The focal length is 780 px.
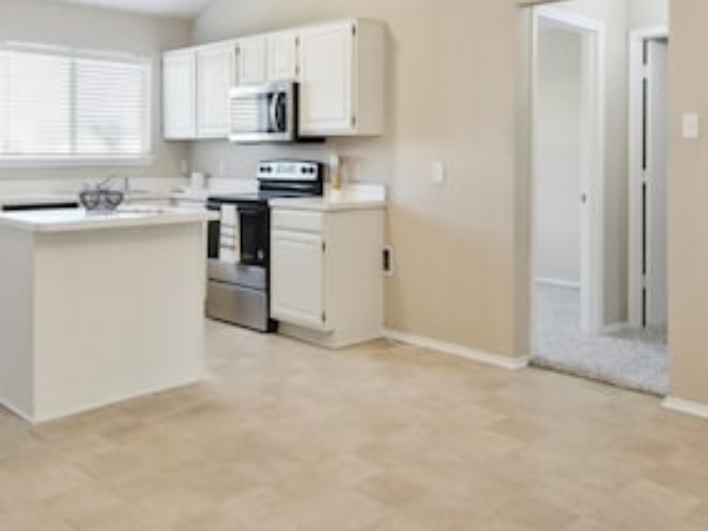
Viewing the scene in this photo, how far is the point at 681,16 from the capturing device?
377cm

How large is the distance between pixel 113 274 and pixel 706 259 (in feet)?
9.26

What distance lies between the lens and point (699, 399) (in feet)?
13.0

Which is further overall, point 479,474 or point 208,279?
point 208,279

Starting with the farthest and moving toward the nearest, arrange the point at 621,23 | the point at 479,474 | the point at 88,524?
the point at 621,23 → the point at 479,474 → the point at 88,524

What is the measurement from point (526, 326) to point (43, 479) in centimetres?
284

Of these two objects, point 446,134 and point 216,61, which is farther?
point 216,61

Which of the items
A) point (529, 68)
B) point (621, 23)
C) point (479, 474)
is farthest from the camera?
point (621, 23)

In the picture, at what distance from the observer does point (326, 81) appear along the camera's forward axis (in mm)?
5112

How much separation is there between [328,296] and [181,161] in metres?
2.72

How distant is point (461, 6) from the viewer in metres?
4.67

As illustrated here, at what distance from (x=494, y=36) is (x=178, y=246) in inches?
87.3

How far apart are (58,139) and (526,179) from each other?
378cm

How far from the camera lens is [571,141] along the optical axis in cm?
745

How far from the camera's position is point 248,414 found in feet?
12.3

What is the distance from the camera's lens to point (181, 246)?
3.98m

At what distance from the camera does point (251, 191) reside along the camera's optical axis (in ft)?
20.2

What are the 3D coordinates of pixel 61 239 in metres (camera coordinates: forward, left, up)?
(3.47, 1.35, 0.12)

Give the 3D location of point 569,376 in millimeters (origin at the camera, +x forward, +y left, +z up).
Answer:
(4539, -1163, -583)

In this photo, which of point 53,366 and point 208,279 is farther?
point 208,279

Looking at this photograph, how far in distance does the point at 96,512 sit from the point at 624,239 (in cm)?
423

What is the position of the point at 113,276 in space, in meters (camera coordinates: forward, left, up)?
(3.72, 1.18, -0.05)

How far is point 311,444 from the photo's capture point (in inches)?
134
